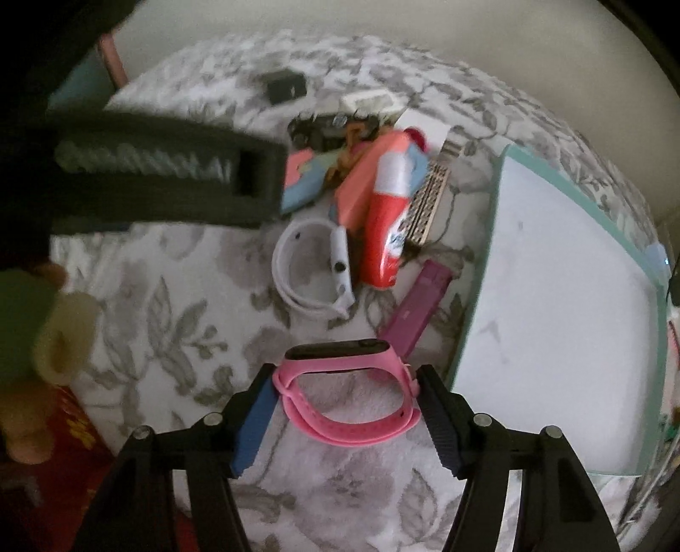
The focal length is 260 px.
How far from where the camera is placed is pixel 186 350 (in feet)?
0.471

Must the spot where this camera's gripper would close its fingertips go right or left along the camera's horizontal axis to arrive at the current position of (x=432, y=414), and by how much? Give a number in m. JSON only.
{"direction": "right", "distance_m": 0.032}

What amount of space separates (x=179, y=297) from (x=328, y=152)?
151 millimetres

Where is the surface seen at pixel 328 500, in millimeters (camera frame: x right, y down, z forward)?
(-9, 116, 118)

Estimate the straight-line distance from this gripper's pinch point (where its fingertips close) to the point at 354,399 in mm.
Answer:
22

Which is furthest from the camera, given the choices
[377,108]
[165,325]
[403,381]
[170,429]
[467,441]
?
[377,108]

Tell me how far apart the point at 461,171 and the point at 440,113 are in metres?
0.093

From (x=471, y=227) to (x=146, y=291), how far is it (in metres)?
0.247

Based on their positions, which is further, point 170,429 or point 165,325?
point 165,325

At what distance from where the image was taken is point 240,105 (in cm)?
22.0

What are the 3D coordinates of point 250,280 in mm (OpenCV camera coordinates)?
(-60, -12, 158)

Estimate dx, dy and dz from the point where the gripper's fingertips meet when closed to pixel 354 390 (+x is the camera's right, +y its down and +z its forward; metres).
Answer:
(0.004, 0.014, 0.010)

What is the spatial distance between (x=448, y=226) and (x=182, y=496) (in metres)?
0.267

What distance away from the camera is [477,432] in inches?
2.62

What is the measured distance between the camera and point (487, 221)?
6.81 inches

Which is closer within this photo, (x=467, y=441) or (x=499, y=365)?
(x=467, y=441)

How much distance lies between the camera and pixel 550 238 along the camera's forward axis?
6.61 inches

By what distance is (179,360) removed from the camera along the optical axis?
5.57 inches

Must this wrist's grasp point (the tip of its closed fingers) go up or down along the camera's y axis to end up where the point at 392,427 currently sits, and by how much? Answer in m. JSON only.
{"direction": "down", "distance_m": 0.025}

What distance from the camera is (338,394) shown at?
0.139 m

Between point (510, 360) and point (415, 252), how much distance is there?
0.095 m

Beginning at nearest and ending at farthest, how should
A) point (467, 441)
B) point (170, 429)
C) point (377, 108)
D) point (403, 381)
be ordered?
point (467, 441), point (403, 381), point (170, 429), point (377, 108)

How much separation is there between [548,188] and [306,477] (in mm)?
299

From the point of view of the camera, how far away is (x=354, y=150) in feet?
0.512

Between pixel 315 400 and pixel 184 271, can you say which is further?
pixel 184 271

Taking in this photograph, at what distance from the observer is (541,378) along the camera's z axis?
0.136 m

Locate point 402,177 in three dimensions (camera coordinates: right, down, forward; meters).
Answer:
(0.030, -0.063, 0.122)
